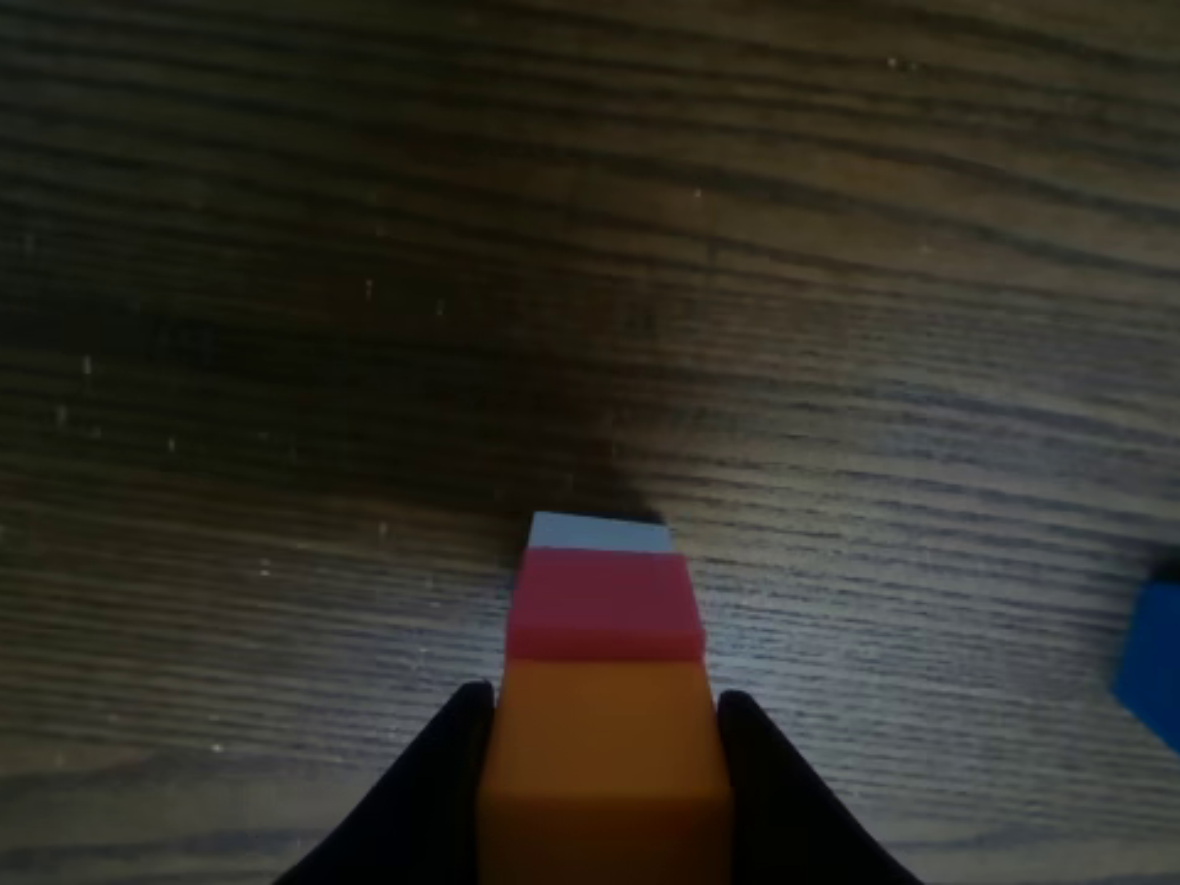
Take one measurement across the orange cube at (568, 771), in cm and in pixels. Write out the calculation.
Actual size: about 2.5 cm
Edges: (483, 771), (726, 771)
Size in the image = 726 - 483 = 243 px
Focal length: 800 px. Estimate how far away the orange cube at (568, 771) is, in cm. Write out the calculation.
Depth = focal length * actual size / size in the image = 800 * 2.5 / 243 = 8.2 cm
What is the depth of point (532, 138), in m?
0.136
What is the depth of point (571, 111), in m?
0.135
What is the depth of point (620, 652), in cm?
10.3
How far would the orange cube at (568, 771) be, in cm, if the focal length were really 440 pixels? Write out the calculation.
Depth = focal length * actual size / size in the image = 440 * 2.5 / 243 = 4.5 cm
